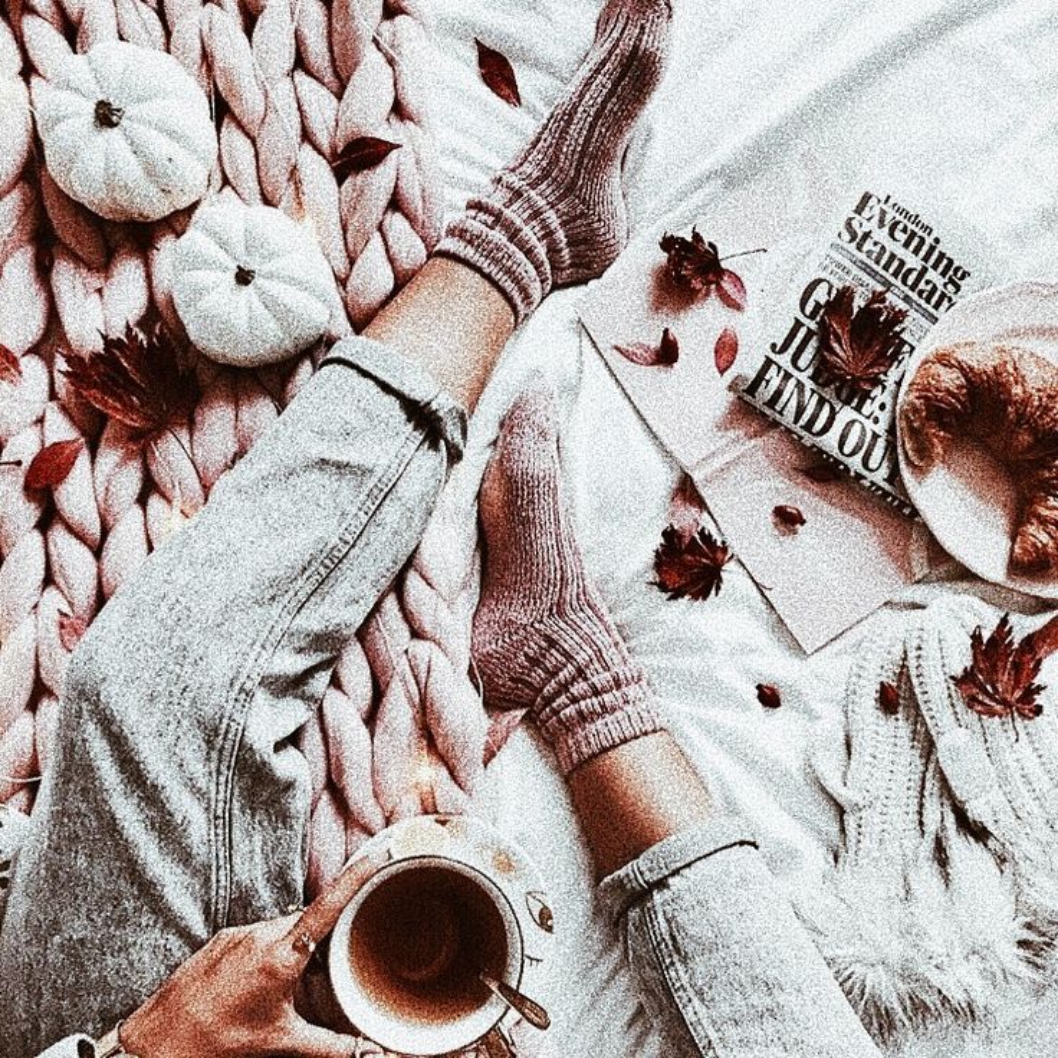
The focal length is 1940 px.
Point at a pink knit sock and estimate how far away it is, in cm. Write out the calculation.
Position in the image: (548, 604)
Opposite edges: (508, 414), (585, 759)
Size in pixels = sqrt((585 - 508)**2 + (759 - 414)**2) = 353 px
True size ~ 25.6 cm
Distance = focal length * true size / size in pixels = 1940 * 25.6 / 353 = 140.7 cm
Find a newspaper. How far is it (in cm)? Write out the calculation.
Position in the image: (795, 344)
Opposite edges: (818, 447), (907, 206)
Size in pixels = sqrt((907 - 818)**2 + (447 - 206)**2) = 257 px
True size ~ 19.2 cm
Distance = focal length * true size / size in pixels = 1940 * 19.2 / 257 = 144.9 cm
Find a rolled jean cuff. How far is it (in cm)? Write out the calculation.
Position in the image: (672, 860)
Opposite edges: (601, 897), (743, 821)
Size in pixels = sqrt((743 - 601)**2 + (897 - 821)**2) = 161 px
True size ~ 11.1 cm
Distance = focal length * true size / size in pixels = 1940 * 11.1 / 161 = 133.8 cm
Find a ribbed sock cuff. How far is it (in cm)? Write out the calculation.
Position in the image: (505, 245)
Opposite edges: (482, 199), (535, 308)
Size in pixels = sqrt((535 - 482)**2 + (308 - 199)**2) = 121 px
True size ~ 8.7 cm
Distance = focal length * true size / size in pixels = 1940 * 8.7 / 121 = 139.5 cm
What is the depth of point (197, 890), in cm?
124.7
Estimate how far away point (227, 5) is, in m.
1.371
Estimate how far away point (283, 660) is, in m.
1.264
